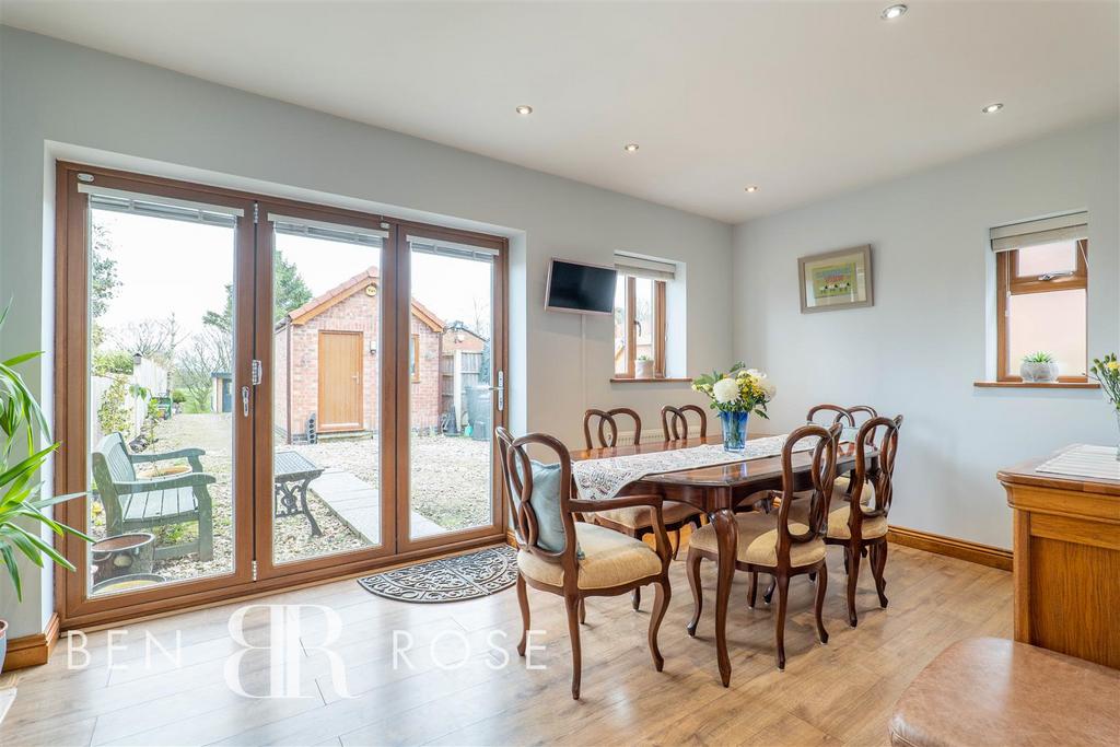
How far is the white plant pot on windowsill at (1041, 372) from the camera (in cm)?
319.1
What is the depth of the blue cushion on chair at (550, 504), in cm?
200.6
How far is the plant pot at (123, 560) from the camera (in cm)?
258.0
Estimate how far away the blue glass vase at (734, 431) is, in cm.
300.2
